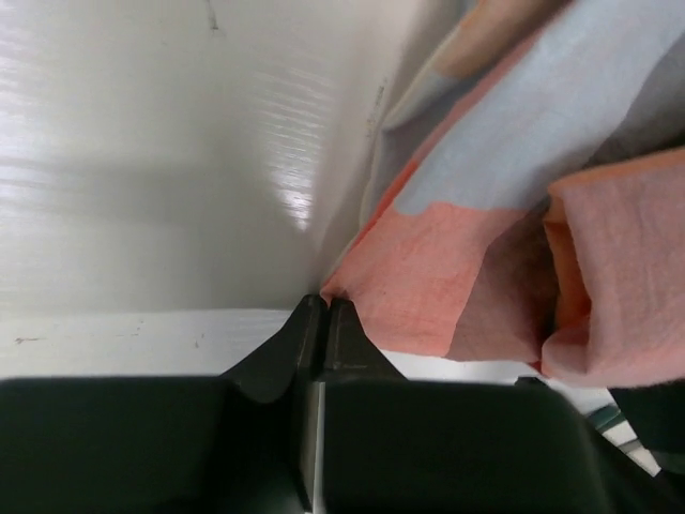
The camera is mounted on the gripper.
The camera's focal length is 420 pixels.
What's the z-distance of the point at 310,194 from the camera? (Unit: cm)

11.7cm

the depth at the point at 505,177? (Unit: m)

0.128m

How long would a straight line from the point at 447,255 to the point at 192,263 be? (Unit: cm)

8.3cm

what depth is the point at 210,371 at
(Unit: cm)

14.4cm

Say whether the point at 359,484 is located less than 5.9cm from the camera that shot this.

Yes

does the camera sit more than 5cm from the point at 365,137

Yes

